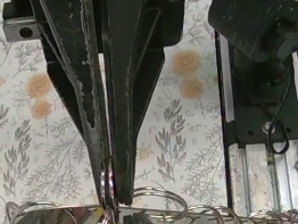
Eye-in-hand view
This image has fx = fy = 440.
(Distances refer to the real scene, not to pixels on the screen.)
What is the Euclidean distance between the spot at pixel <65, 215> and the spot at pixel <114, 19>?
6.7 centimetres

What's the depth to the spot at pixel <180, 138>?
54.8 centimetres

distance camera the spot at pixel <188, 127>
55.3 centimetres

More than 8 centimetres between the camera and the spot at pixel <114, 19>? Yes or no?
yes

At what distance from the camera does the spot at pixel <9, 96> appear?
62.2 centimetres

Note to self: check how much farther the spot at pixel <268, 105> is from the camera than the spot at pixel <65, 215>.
38.8 centimetres

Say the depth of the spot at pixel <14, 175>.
55.8 centimetres

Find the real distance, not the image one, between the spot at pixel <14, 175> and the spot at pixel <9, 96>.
12.6 centimetres

